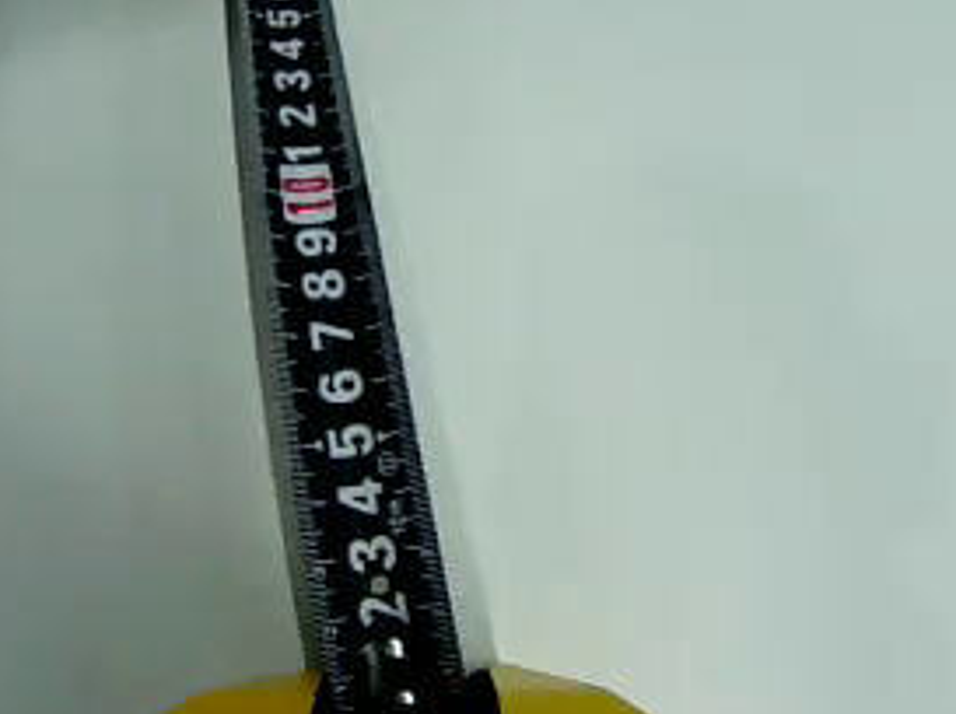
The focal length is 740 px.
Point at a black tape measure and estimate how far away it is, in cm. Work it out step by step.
Location: (341, 425)
Edges: (256, 321), (387, 295)
Size in pixels = √((387 - 256)² + (321 - 295)²) = 134 px
Real size ≈ 2.6 cm
Depth = focal length × real size / size in pixels = 740 × 2.6 / 134 = 14.4 cm
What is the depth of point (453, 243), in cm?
15.2
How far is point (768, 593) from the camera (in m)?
0.126
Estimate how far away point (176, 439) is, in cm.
14.1
